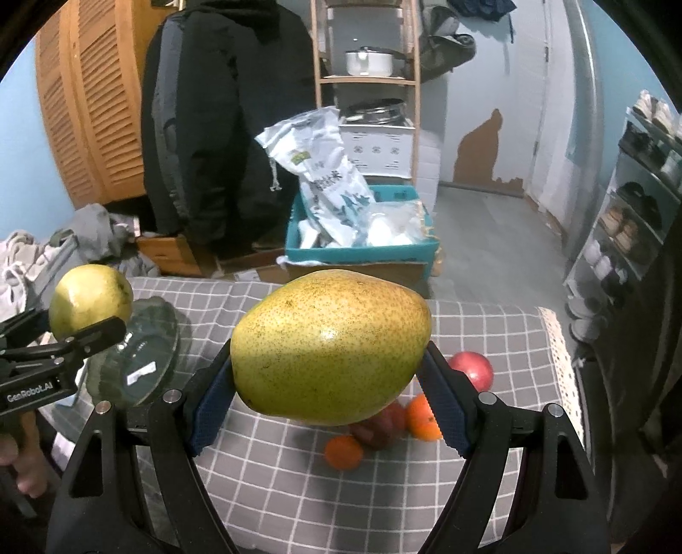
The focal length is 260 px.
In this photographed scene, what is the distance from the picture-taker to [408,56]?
58.2 cm

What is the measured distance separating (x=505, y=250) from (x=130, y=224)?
5.645ft

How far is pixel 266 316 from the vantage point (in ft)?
0.305

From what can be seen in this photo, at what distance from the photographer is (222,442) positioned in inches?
10.77

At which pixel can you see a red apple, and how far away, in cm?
(473,369), 27.0 cm

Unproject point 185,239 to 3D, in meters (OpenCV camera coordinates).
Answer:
(-0.540, -0.136, 0.872)

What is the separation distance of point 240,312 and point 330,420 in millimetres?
361

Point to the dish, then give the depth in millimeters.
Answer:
(141, 358), 374 millimeters

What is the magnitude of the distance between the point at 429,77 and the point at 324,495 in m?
1.038

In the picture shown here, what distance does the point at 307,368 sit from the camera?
0.082 m

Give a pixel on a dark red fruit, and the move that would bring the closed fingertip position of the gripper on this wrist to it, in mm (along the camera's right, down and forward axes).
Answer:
(384,424), offset (58, 126, 121)

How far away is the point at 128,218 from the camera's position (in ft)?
2.917

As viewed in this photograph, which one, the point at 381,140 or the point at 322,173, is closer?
the point at 322,173

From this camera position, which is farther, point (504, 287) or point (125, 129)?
point (504, 287)

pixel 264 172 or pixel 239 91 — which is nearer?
pixel 239 91

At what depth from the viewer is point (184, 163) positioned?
529mm

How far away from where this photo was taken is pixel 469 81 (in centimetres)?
102.2

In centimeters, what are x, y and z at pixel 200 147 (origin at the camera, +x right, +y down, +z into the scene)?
(-30.4, -30.1, 51.2)

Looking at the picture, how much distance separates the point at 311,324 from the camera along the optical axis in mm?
87

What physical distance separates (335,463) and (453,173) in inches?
66.47
